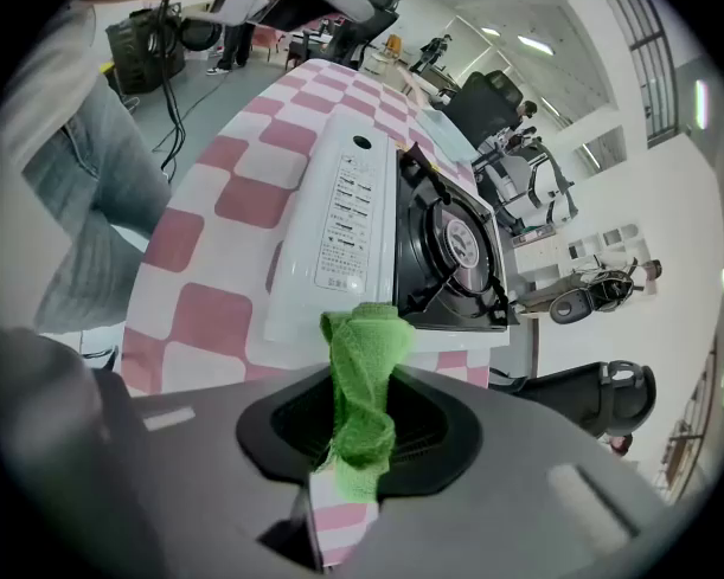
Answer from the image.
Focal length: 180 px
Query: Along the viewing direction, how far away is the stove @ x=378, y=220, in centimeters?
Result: ~14.9 cm
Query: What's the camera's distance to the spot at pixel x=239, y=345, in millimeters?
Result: ~162 mm
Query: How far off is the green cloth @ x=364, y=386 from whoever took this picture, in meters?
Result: ~0.076 m
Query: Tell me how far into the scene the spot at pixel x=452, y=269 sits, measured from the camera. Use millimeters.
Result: ~162 mm
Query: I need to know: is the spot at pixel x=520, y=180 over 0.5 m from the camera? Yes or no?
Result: yes
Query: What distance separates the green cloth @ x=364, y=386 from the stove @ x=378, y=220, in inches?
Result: ~5.0 in
